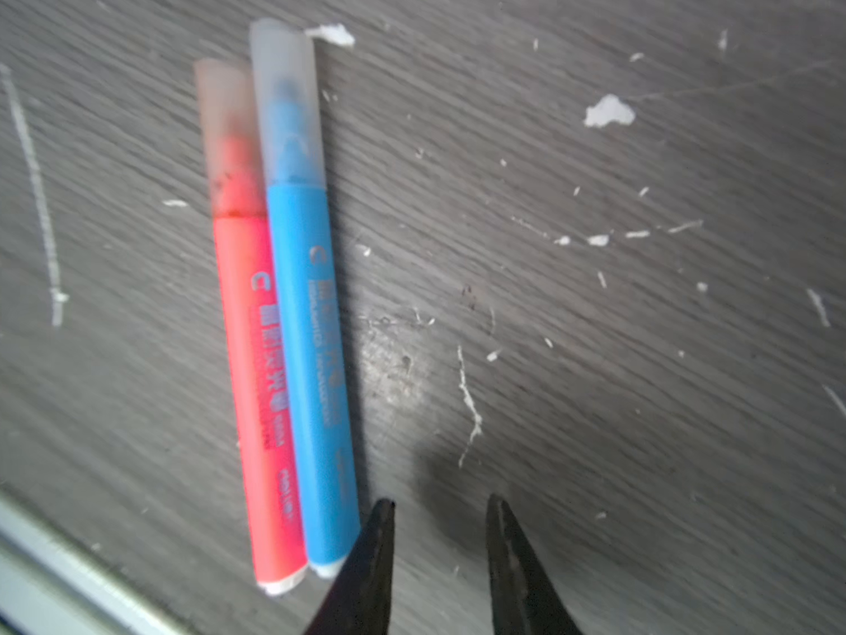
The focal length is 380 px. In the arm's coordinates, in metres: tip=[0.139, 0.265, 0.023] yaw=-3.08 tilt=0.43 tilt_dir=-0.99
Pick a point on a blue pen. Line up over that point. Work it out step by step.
Blue pen: at (282, 50)
Going straight down, the gripper lands at: (451, 488)
Offset right in the picture: about -0.039 m
Offset up in the picture: about 0.108 m
Picture right, in the arm's axes = (cos(yaw), sin(yaw)) = (cos(-3.08), sin(-3.08)) = (-0.998, -0.062)
Picture up, in the arm's axes = (-sin(yaw), cos(yaw)) = (0.062, -0.998)
Move = offset right * picture right + offset up * picture up = -0.039 * (-0.998, -0.062) + 0.108 * (0.062, -0.998) = (0.046, -0.105) m
Goal = tip + move = (0.139, 0.265) + (0.046, -0.105) = (0.185, 0.160) m
Length of the move = sqrt(0.046^2 + (-0.105)^2) = 0.115 m
Lined up already (within 0.02 m)? 0.115 >= 0.02, so no
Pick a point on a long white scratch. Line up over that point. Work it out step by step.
Long white scratch: at (59, 297)
Going straight down, the gripper lands at: (451, 488)
Offset right in the picture: about -0.131 m
Offset up in the picture: about 0.049 m
Picture right, in the arm's axes = (cos(yaw), sin(yaw)) = (cos(-3.08), sin(-3.08)) = (-0.998, -0.062)
Picture up, in the arm's axes = (-sin(yaw), cos(yaw)) = (0.062, -0.998)
Move = offset right * picture right + offset up * picture up = -0.131 * (-0.998, -0.062) + 0.049 * (0.062, -0.998) = (0.134, -0.041) m
Goal = tip + move = (0.139, 0.265) + (0.134, -0.041) = (0.273, 0.224) m
Length of the move = sqrt(0.134^2 + (-0.041)^2) = 0.140 m
Lined up already (within 0.02 m)? 0.140 >= 0.02, so no
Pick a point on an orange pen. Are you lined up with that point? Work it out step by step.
Orange pen: at (222, 80)
Going straight down, the gripper lands at: (451, 488)
Offset right in the picture: about -0.055 m
Offset up in the picture: about 0.102 m
Picture right, in the arm's axes = (cos(yaw), sin(yaw)) = (cos(-3.08), sin(-3.08)) = (-0.998, -0.062)
Picture up, in the arm's axes = (-sin(yaw), cos(yaw)) = (0.062, -0.998)
Move = offset right * picture right + offset up * picture up = -0.055 * (-0.998, -0.062) + 0.102 * (0.062, -0.998) = (0.061, -0.098) m
Goal = tip + move = (0.139, 0.265) + (0.061, -0.098) = (0.200, 0.167) m
Length of the move = sqrt(0.061^2 + (-0.098)^2) = 0.115 m
Lined up (within 0.02 m)? 0.115 >= 0.02, so no
